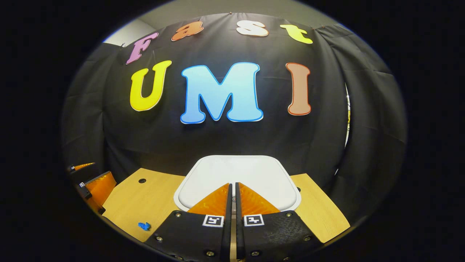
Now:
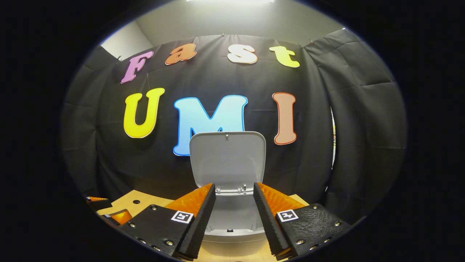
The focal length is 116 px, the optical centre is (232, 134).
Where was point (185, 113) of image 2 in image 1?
[193, 81]
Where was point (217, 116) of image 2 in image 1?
[227, 82]
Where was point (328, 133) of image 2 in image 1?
[343, 111]
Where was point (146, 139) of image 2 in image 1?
[153, 111]
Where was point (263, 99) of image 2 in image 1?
[276, 68]
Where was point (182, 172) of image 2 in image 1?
[190, 142]
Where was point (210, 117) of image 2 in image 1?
[219, 83]
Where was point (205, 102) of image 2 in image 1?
[214, 70]
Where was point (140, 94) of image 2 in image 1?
[146, 69]
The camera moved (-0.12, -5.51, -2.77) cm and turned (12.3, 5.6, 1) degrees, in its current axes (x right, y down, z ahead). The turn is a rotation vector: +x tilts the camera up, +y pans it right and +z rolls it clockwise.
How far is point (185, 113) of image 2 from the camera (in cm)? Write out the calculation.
Same point in image 1: (193, 81)
Lens distortion: too large to triangulate
Depth by eye: about 49.8 cm
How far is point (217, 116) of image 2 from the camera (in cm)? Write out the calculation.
Same point in image 1: (227, 82)
Lens distortion: too large to triangulate
Depth by eye: about 50.5 cm
